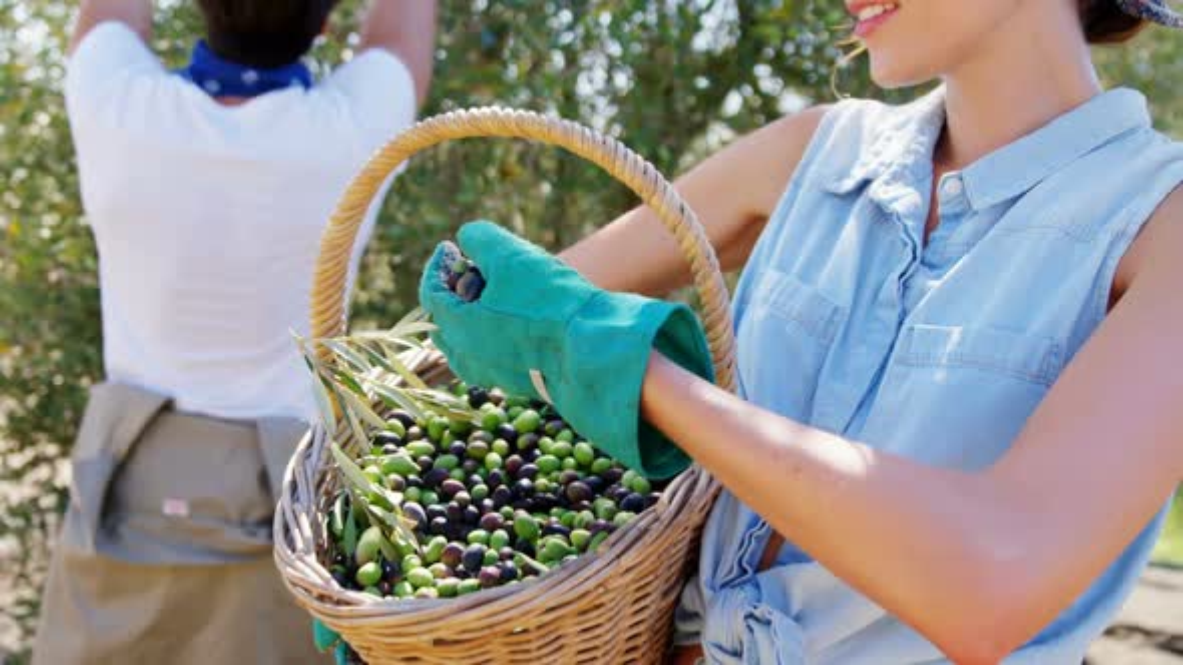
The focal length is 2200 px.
**Question:** Work out how far pixel (468, 557) is from the camera's viewpoint.
**Answer:** 176 cm from the camera.

**Question:** Could you estimate how far the green glove located at (564, 343) is from the camera?
**Answer:** 170 cm from the camera.

**Question:** depth of the white t-shirt
**Answer:** 269 cm, roughly.

